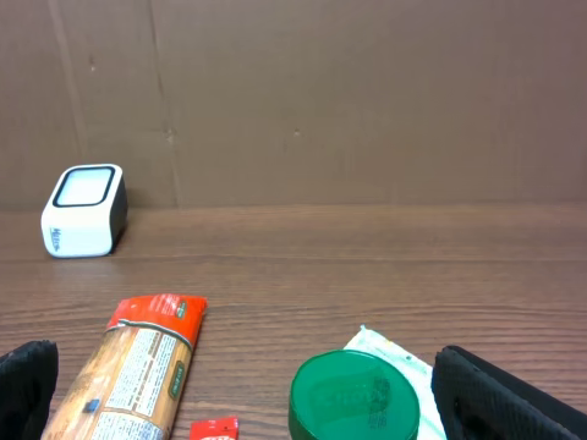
alignment move for the green lid? Answer in a sentence. The alignment correction needed for the green lid in the gripper's own frame is 54 mm right and 92 mm down.
alignment move for the long pasta pack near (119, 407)? Answer in a sentence. The alignment correction needed for the long pasta pack in the gripper's own frame is 83 mm left and 151 mm down.
What advance is still needed to bring the fingertips level with the long pasta pack? Answer in a sentence. Projected onto the approach axis, the distance from the fingertips to the long pasta pack comes to 113 mm.
How far into the scene is the green lid, counting from the camera? Answer in a sentence. The z-distance from the camera to the green lid is 197 mm.
